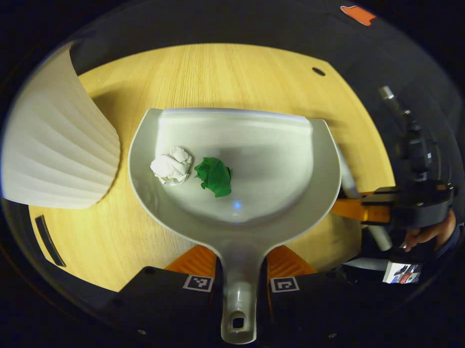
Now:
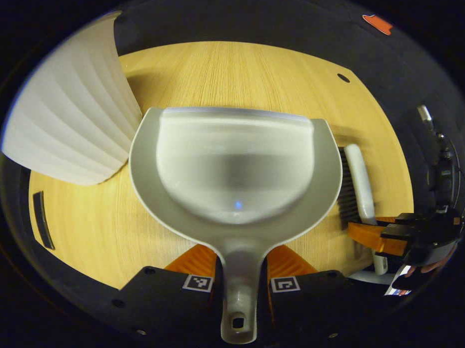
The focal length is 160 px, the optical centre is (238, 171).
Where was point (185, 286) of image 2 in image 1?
on the gripper
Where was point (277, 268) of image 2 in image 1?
on the gripper
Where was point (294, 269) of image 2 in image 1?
on the gripper
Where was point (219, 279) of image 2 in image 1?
on the gripper
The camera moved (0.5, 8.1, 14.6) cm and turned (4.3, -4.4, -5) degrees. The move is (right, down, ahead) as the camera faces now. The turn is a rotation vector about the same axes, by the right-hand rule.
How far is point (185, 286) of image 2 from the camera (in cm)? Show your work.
Same point in image 1: it moves with the camera, so can't triangulate
Depth ≈ 5.8 cm
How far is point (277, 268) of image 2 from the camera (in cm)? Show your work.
Same point in image 1: it moves with the camera, so can't triangulate
Depth ≈ 8.2 cm
